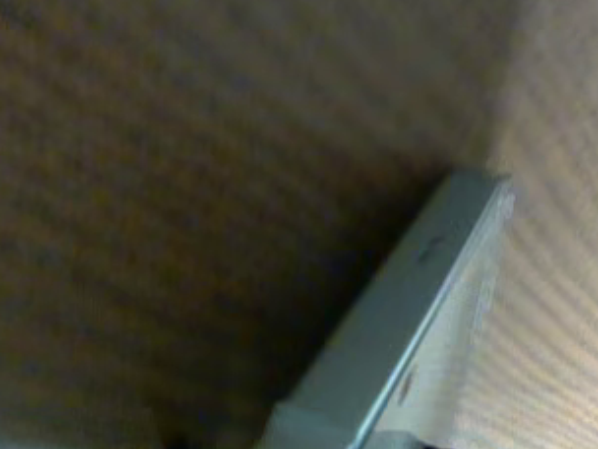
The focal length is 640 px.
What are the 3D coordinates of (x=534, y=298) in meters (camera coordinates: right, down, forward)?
(0.046, 0.015, 0.123)

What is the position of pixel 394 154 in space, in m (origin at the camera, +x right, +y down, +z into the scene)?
(0.013, -0.009, 0.086)

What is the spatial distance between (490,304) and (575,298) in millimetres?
28

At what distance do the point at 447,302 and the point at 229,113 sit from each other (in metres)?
0.038

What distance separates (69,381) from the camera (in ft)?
0.260

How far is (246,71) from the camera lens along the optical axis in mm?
70

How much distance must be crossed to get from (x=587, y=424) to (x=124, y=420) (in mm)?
139

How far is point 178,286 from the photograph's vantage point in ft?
0.262

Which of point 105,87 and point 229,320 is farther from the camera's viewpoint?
point 229,320

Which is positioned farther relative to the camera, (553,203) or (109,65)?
(553,203)

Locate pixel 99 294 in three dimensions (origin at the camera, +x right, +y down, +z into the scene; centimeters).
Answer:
(-2.3, 0.8, 7.5)

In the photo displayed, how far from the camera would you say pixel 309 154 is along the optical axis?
79 millimetres

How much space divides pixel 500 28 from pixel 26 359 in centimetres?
7.2

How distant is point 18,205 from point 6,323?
0.58 inches

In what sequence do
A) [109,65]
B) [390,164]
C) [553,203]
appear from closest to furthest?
[109,65]
[390,164]
[553,203]

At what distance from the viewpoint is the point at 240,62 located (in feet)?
0.226

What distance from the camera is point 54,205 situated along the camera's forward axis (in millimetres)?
67

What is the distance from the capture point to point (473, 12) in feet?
0.262

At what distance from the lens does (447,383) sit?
0.343ft

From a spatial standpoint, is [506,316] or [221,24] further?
[506,316]

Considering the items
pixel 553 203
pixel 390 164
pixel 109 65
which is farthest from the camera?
pixel 553 203

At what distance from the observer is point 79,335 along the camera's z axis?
0.252 feet

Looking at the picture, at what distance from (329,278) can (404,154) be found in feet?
0.067
